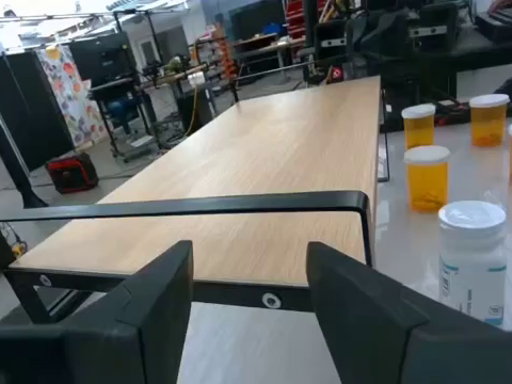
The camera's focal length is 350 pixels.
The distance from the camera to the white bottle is 0.252 meters.
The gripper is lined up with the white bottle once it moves 0.177 meters right and 0.095 meters down.
